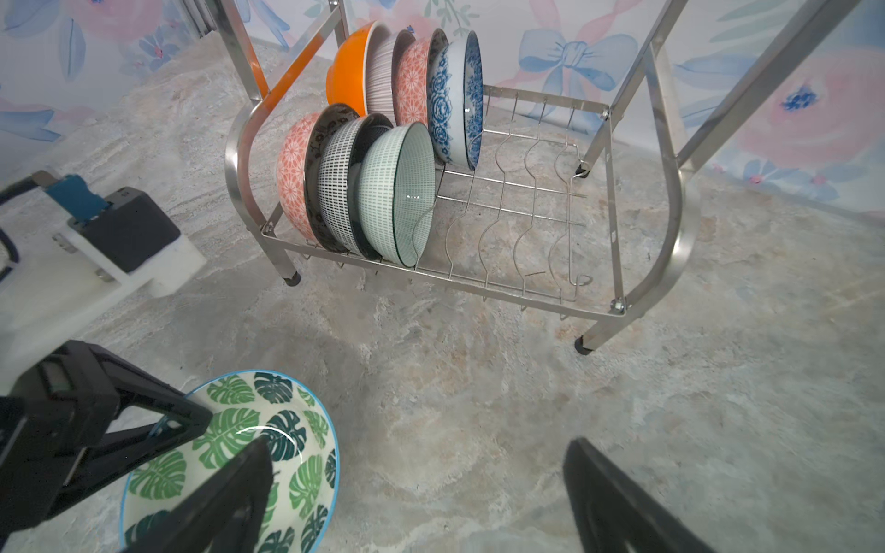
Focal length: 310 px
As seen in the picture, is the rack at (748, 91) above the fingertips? Yes.
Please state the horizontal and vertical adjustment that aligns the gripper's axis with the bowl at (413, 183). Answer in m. 0.002 m to the left, 0.030 m up.
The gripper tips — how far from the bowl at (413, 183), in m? 0.237 m.
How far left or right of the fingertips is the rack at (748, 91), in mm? 175 mm to the right.
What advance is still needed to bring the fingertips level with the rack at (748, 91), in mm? 122 mm.
